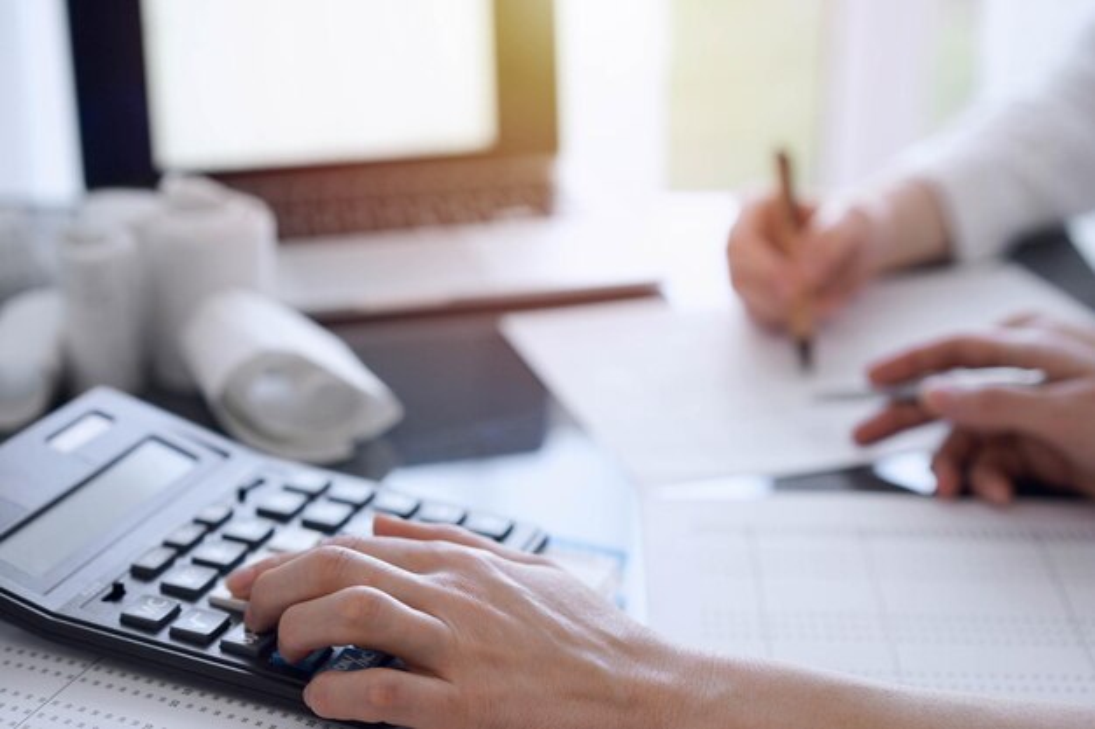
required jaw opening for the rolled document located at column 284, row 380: 5.4 centimeters
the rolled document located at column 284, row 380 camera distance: 81.9 centimeters
